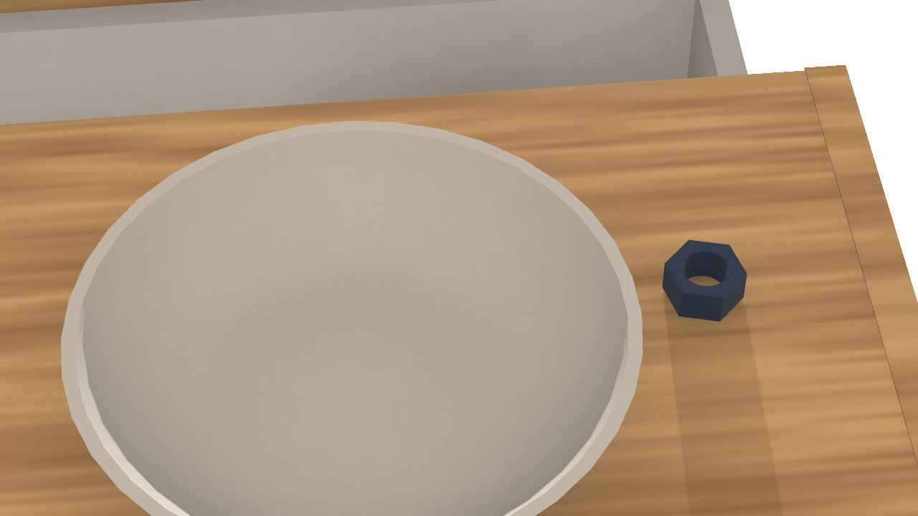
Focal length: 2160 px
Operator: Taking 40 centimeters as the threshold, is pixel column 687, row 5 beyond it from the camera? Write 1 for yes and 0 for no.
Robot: 1
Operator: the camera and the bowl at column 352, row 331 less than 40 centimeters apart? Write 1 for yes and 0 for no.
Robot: 0
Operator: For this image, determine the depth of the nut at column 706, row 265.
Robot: About 49 centimeters
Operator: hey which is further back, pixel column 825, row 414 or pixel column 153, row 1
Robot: Pixel column 153, row 1
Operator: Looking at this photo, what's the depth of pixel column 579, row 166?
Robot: About 52 centimeters
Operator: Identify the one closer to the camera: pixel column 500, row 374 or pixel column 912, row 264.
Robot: Pixel column 500, row 374
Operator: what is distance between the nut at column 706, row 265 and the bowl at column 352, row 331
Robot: About 8 centimeters
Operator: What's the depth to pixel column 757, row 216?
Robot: About 51 centimeters
